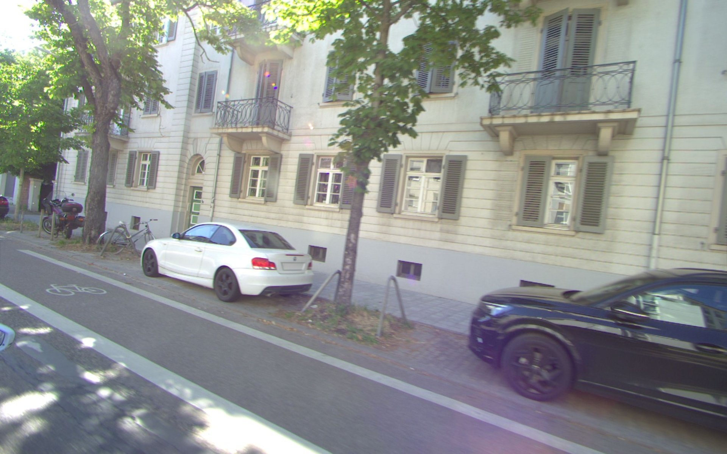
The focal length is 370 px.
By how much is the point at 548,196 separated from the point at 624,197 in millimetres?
1505

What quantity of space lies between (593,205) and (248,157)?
11444mm

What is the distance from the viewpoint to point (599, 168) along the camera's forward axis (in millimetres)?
8336

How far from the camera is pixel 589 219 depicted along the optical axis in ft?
27.4

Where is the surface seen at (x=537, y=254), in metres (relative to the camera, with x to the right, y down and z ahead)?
(4.13, 0.41, 8.95)

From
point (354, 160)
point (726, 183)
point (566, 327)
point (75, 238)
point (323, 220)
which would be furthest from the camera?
point (75, 238)

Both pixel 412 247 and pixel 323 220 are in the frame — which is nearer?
pixel 412 247

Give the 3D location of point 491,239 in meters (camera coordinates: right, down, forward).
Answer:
(3.21, 0.07, 9.51)

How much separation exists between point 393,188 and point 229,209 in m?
7.17

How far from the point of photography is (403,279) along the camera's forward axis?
34.8ft

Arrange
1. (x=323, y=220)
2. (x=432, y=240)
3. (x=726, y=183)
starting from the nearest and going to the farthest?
(x=726, y=183)
(x=432, y=240)
(x=323, y=220)

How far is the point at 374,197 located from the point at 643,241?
6.66 metres

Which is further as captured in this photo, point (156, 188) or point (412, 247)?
point (156, 188)

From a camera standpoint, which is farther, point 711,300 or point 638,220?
point 638,220

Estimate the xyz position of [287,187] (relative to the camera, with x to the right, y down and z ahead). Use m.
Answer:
(-2.73, -1.67, 13.09)

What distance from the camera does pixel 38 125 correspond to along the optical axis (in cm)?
1494

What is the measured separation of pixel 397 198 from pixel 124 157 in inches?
587

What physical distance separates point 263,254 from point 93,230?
25.0 ft

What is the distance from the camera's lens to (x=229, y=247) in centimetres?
696

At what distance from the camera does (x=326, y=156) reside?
12.5 metres

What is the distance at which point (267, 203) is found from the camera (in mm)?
13537

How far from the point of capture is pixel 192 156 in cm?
1602

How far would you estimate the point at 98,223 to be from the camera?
1106 centimetres
